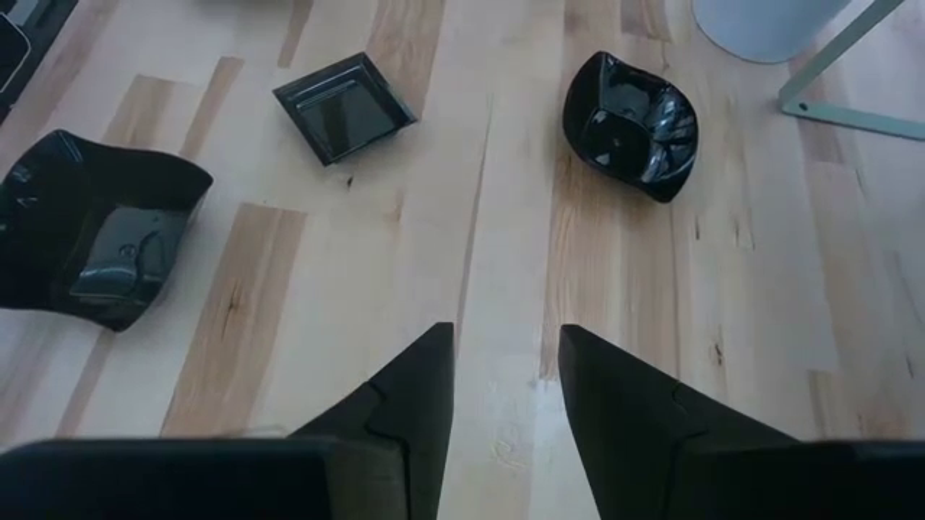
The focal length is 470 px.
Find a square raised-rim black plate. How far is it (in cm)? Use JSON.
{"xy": [344, 106], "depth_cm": 28.5}
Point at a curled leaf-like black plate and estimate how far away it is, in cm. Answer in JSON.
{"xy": [633, 122], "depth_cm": 29.2}
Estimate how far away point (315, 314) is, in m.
0.245
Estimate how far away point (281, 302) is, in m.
0.246
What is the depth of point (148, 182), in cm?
23.5
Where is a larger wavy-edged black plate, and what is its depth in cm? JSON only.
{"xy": [88, 224], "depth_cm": 23.6}
